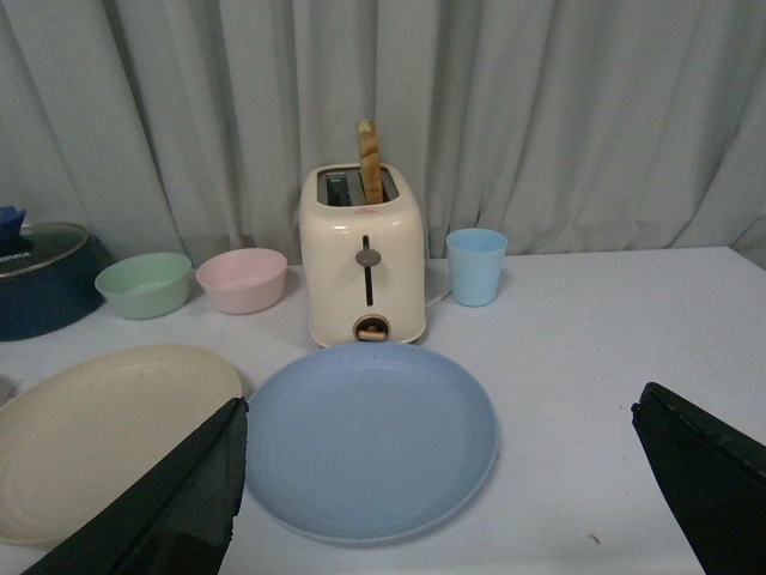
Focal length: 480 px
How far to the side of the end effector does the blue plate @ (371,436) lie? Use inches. 0.8 in to the left
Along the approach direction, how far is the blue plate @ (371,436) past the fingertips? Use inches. 9.1 in
